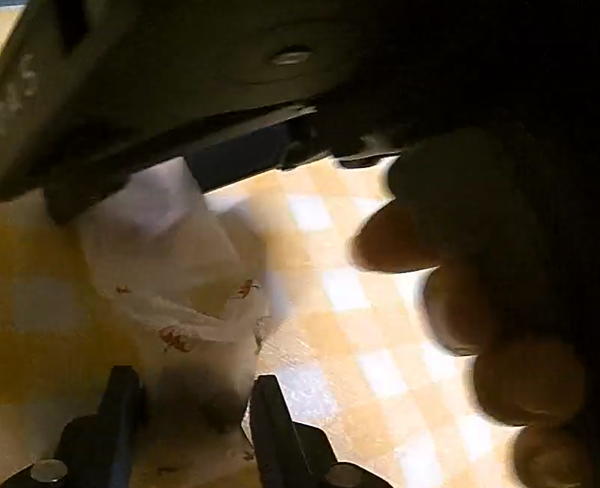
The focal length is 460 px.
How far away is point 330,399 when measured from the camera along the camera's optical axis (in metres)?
0.126

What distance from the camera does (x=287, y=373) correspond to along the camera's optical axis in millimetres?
124

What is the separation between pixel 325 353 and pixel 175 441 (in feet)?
0.169

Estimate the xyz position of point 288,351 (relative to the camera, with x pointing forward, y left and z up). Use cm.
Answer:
(12.8, 0.3, -2.9)

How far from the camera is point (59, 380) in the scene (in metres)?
0.091

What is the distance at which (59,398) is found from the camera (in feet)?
0.292

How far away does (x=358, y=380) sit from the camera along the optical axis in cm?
13.5

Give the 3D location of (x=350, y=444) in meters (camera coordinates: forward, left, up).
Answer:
(0.120, -0.015, -0.053)

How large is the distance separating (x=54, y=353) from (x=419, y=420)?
0.345 ft

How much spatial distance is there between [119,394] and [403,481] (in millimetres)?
83

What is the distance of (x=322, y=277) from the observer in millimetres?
152

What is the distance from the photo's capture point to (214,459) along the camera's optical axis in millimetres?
100

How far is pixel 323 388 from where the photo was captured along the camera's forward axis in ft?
0.417

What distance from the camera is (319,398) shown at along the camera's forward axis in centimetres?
12.5

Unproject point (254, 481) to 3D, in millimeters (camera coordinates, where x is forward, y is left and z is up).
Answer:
(102, 9, -55)
